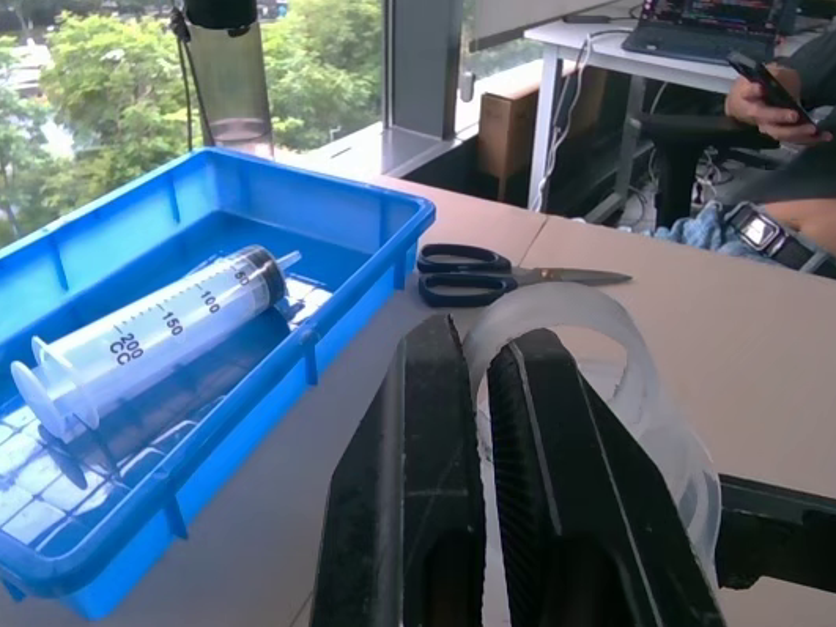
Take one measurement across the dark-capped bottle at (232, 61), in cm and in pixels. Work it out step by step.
Physical span ≈ 6.8 cm
Edge pixels: (189, 67), (263, 58)
Apparent span = √((263 − 189)² + (67 − 58)²) = 75 px
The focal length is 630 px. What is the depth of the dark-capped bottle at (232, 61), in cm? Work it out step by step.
Depth = focal length × physical span / apparent span = 630 × 6.8 / 75 = 57.1 cm
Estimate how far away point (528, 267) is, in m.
0.517
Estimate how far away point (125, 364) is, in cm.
36.6
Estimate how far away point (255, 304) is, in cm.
43.0
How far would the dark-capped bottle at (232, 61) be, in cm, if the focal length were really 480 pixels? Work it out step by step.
Depth = focal length × physical span / apparent span = 480 × 6.8 / 75 = 43.5 cm
